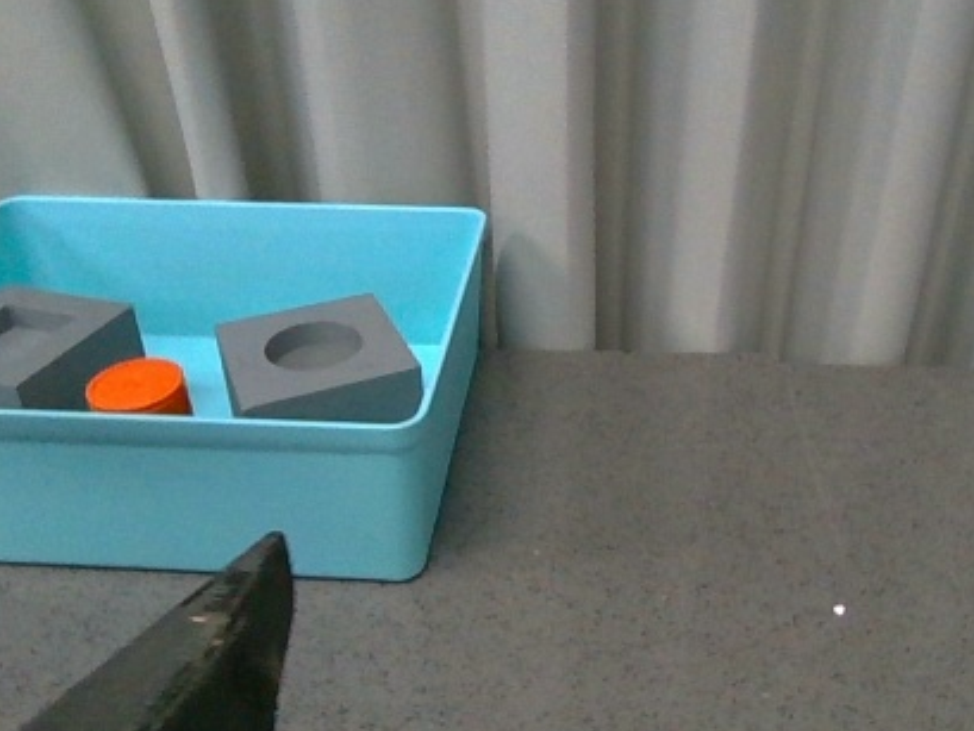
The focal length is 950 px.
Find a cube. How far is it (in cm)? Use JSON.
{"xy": [334, 358], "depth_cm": 50.9}
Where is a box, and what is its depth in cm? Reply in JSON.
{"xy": [5, 486], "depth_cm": 43.8}
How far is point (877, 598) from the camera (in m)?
0.457
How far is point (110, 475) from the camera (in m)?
0.429
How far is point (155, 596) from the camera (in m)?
0.455
